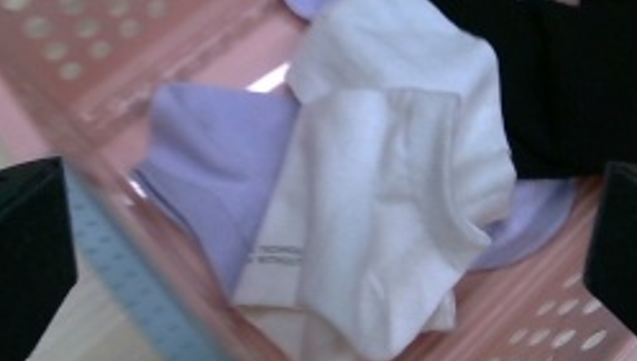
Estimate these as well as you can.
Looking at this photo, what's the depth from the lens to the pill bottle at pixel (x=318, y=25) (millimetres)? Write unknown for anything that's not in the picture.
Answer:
unknown
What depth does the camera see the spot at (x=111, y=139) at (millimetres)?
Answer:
238
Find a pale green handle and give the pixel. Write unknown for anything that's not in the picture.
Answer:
unknown
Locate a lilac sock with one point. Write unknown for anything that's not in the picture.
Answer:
(x=216, y=165)
